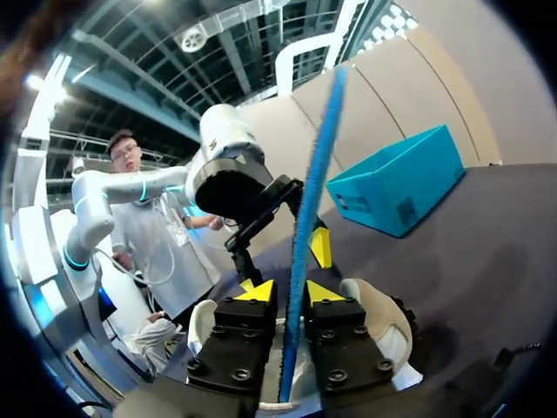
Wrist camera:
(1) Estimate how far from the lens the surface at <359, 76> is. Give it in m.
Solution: The surface at <359, 76> sits 1.442 m from the camera.
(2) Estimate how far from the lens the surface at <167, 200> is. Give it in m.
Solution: The surface at <167, 200> sits 0.641 m from the camera.
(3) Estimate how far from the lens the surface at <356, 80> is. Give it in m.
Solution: The surface at <356, 80> sits 1.474 m from the camera.
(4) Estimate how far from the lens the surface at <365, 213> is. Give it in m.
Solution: The surface at <365, 213> sits 0.431 m from the camera.
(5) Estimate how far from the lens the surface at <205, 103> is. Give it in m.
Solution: The surface at <205, 103> sits 4.929 m from the camera.
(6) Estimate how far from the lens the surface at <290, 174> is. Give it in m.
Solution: The surface at <290, 174> sits 1.638 m from the camera.
